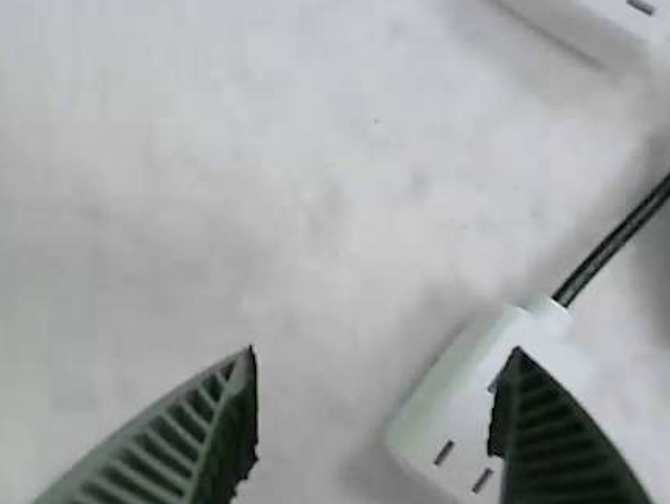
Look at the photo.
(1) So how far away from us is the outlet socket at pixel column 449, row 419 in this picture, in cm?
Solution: 18.3
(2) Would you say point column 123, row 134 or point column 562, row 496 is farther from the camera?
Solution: point column 123, row 134
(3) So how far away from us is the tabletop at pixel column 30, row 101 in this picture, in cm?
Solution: 19.8
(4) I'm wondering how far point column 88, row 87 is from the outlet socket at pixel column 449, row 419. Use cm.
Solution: 13.4
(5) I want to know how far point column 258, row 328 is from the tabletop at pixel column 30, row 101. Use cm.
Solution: 9.2
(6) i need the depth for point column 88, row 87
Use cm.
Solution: 19.8
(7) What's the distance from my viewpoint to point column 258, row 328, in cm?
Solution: 19.6
